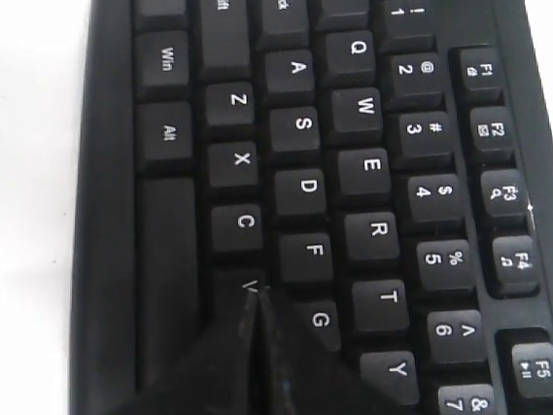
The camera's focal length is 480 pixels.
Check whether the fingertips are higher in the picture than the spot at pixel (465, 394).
Yes.

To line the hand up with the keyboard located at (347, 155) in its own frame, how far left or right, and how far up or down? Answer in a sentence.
It's 2.7 cm to the right and 4.1 cm up.

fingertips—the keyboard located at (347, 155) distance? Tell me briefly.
Roughly 6.0 cm.

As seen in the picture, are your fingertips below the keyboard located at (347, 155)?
Yes.

